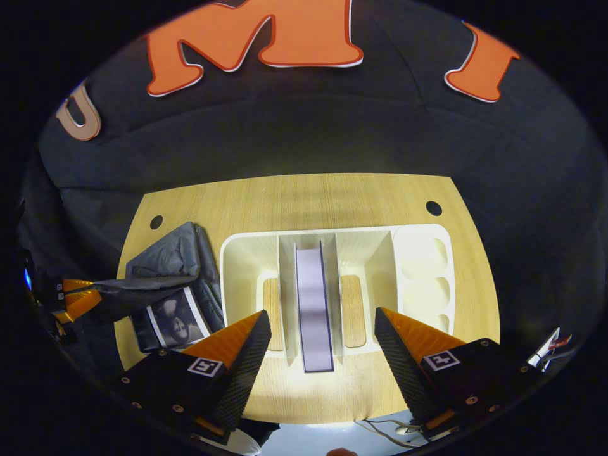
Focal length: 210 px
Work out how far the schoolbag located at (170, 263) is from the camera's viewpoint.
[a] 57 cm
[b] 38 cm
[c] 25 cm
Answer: b
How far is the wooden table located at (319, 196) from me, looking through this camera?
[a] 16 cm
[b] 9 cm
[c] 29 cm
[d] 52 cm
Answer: d
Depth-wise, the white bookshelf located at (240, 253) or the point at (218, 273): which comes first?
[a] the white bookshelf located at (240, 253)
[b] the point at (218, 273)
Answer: a
